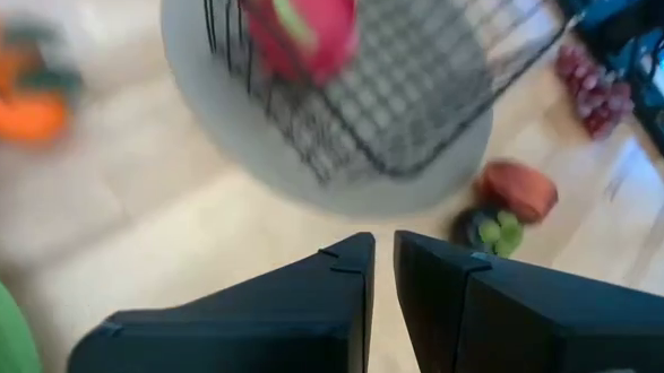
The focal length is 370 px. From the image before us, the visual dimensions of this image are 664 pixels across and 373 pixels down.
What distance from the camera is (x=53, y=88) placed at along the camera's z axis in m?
0.24

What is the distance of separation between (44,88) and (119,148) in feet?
0.18

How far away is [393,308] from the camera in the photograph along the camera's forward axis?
31.8cm

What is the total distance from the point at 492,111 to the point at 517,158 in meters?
0.07

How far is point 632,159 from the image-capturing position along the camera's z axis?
0.56 metres

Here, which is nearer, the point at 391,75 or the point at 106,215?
the point at 106,215

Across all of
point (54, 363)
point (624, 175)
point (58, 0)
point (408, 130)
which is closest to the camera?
point (54, 363)

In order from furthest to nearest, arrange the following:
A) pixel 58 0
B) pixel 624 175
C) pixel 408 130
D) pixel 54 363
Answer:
pixel 624 175
pixel 408 130
pixel 58 0
pixel 54 363

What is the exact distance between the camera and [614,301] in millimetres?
48

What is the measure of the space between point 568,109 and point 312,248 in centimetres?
45.4

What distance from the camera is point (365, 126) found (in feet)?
1.21

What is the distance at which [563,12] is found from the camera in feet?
1.95

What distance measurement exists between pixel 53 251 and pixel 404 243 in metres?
0.24

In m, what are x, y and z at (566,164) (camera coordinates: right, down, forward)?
(0.319, -0.030, 0.483)

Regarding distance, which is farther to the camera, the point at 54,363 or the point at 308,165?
the point at 308,165

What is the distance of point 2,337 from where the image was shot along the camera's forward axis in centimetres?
18.8

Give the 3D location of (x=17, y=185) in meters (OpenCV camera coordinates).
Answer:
(-0.196, 0.000, 0.234)

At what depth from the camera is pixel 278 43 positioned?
0.842 feet

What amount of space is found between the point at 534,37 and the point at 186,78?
0.51 m

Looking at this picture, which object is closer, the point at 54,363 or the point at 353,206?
the point at 54,363

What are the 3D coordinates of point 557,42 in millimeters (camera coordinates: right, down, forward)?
(357, -229, 562)

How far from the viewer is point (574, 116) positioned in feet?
1.71

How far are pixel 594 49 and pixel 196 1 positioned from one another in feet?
2.01
